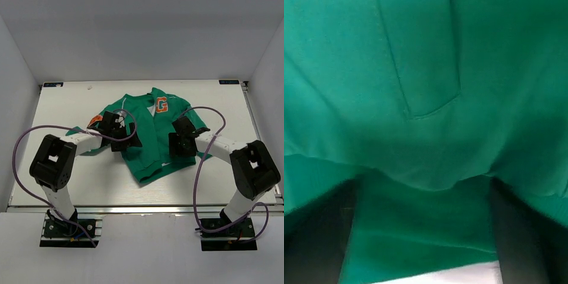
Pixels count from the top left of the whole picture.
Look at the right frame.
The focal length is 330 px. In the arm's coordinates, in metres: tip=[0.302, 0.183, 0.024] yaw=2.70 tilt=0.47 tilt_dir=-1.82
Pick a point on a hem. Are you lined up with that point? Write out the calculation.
Hem: at (420, 236)
Where the gripper would land: (423, 183)
Error right in the image ≈ -0.002 m
Error up in the image ≈ -0.029 m
Image right, in the arm's axes = (cos(yaw), sin(yaw)) = (cos(2.70), sin(2.70)) = (-0.904, 0.427)
Image up, in the arm's axes = (-sin(yaw), cos(yaw)) = (-0.427, -0.904)
Move = error right * image right + error up * image up = -0.002 * (-0.904, 0.427) + (-0.029) * (-0.427, -0.904) = (0.014, 0.025) m
Target = tip + move = (0.302, 0.183) + (0.014, 0.025) = (0.316, 0.208) m
Distance to move = sqrt(0.014^2 + 0.025^2) = 0.029 m
Lined up (within 0.02 m)? 0.029 >= 0.02, so no
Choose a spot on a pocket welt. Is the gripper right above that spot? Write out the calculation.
Pocket welt: at (420, 53)
Where the gripper would land: (423, 183)
Error right in the image ≈ -0.001 m
Error up in the image ≈ 0.058 m
Image right, in the arm's axes = (cos(yaw), sin(yaw)) = (cos(2.70), sin(2.70)) = (-0.904, 0.427)
Image up, in the arm's axes = (-sin(yaw), cos(yaw)) = (-0.427, -0.904)
Move = error right * image right + error up * image up = -0.001 * (-0.904, 0.427) + 0.058 * (-0.427, -0.904) = (-0.024, -0.053) m
Target = tip + move = (0.302, 0.183) + (-0.024, -0.053) = (0.278, 0.130) m
Distance to move = sqrt((-0.024)^2 + (-0.053)^2) = 0.058 m
Lined up (within 0.02 m)? 0.058 >= 0.02, so no
